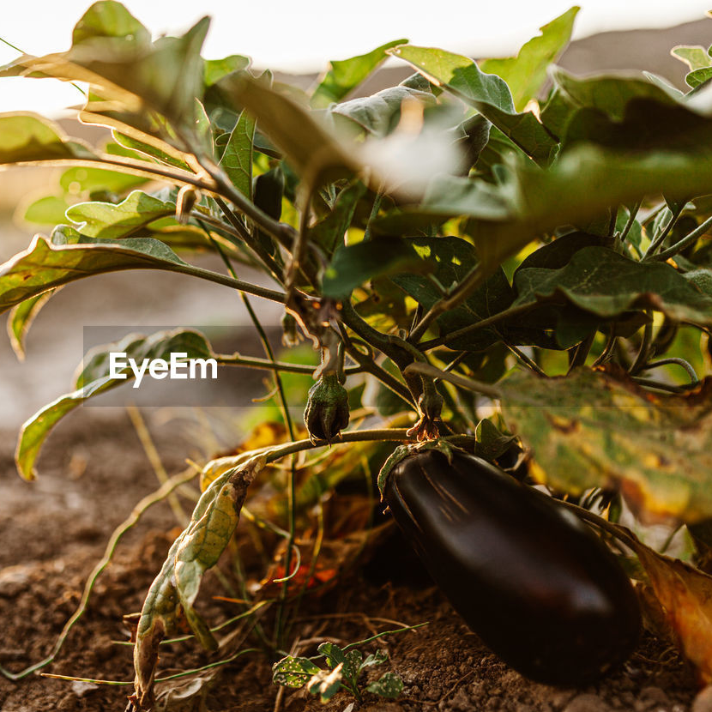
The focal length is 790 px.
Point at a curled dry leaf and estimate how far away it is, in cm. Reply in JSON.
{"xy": [188, 574], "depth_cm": 42.8}
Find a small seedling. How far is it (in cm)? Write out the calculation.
Pixel: (337, 673)
Edges: (271, 669), (400, 678)
Span in the image = √((400 − 271)² + (678 − 669)²) = 129 px
True span ≈ 7.5 cm
Distance = focal length × true span ÷ span in the image = 790 × 7.5 ÷ 129 = 45.9 cm
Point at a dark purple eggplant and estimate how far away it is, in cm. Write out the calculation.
Pixel: (515, 568)
Edges: (397, 462), (619, 662)
Span in the image = √((619 − 397)² + (662 − 462)²) = 299 px
True span ≈ 15.3 cm
Distance = focal length × true span ÷ span in the image = 790 × 15.3 ÷ 299 = 40.4 cm
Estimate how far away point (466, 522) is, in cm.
41.8
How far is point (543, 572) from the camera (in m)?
0.393
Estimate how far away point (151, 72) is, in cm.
34.9
